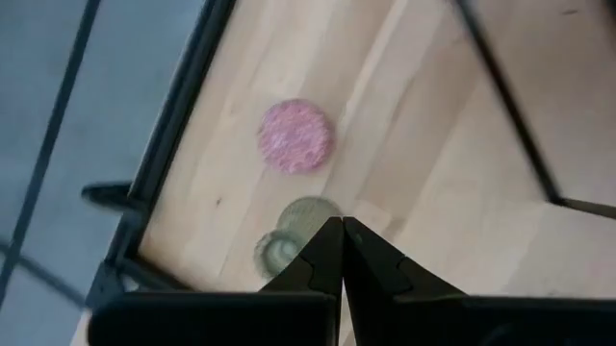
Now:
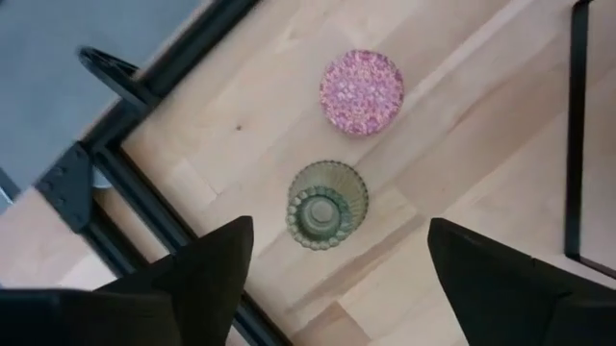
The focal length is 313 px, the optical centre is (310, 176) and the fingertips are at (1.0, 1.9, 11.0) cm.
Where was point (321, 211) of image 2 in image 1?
[282, 251]
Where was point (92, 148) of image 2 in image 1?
[115, 262]
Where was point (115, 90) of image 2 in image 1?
[115, 211]
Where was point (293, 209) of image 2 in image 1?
[259, 258]
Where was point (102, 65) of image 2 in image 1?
[99, 197]
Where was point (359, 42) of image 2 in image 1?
[284, 94]
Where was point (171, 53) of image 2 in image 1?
[145, 163]
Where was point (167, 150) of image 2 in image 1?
[172, 242]
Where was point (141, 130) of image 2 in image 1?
[148, 233]
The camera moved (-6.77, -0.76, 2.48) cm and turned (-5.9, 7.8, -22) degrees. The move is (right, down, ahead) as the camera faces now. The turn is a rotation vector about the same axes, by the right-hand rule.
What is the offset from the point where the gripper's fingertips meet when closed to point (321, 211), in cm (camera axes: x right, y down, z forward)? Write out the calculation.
Same point in image 1: (282, 251)
Lens distortion: small
With the camera's turn undone = (282, 251) rotated by (5.9, -7.8, 22) degrees = (220, 196)
Disparity in x = 220 - 321 = -101 px
Pixels from centre = 220 - 310 = -90 px
Depth = (focal length * move right - pixels from centre * move ahead) / disparity = (313 * (-6.77) - (-90) * 2.48) / (-101) = (-2119.01 - (-223.2)) / (-101) = -1895.81 / (-101) = 18.8 cm
Right of the camera = (x - centre x) * depth / focal length = (321 - 310) * 18.8 / 313 = 0.7 cm
Down from the camera = (y - centre y) * depth / focal length = (211 - 176) * 18.8 / 313 = 2.1 cm
From the fingertips = (right, down, depth) - fingertips = (0.7, 2.1, 18.8) - (1.0, 1.9, 11.0) = (-0.3, 0.2, 7.8) cm
Is that point where the fingertips would close? no
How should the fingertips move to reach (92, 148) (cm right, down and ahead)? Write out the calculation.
Same point in image 1: (115, 262)
Lens distortion: small
With the camera's turn undone = (115, 262) rotated by (5.9, -7.8, 22) degrees = (39, 142)
Disparity in x = 39 - 92 = -53 px
Pixels from centre = 39 - 310 = -271 px
Depth = (focal length * move right - pixels from centre * move ahead) / disparity = (313 * (-6.77) - (-271) * 2.48) / (-53) = (-2119.01 - (-672.08)) / (-53) = -1446.93 / (-53) = 27.3 cm
Right of the camera ~ -19.2 cm
Down from the camera ~ -2.5 cm
From the fingertips = (right, down, depth) - fingertips = (-19.2, -2.5, 27.3) - (1.0, 1.9, 11.0) = (-20.2, -4.4, 16.3) cm
Is that point where the fingertips would close? no
